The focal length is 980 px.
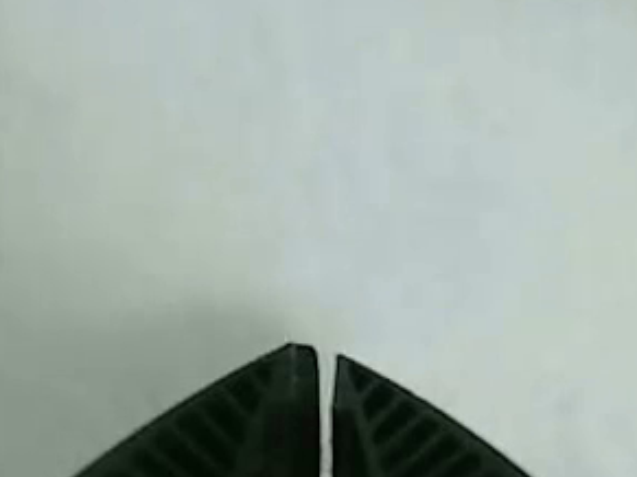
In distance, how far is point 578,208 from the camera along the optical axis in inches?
5.42

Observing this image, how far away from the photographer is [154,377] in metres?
0.14

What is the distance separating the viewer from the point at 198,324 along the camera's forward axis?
139 mm

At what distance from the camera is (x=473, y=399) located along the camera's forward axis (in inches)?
5.34

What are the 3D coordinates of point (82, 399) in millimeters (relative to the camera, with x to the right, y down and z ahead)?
(-33, 22, 139)

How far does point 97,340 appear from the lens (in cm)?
13.9

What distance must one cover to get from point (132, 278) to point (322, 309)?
0.03m

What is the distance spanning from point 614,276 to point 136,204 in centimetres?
6.8

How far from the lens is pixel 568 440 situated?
13.4cm

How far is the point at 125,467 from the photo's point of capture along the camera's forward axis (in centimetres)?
10.5

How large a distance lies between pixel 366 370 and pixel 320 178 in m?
0.03

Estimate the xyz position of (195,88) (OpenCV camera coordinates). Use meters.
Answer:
(-0.017, -0.021, 0.143)

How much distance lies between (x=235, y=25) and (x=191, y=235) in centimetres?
3.1

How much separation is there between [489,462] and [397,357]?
35mm

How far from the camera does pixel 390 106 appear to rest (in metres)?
0.14

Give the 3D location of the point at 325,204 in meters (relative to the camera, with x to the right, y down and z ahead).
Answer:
(0.001, -0.005, 0.140)

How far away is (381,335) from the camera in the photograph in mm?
137
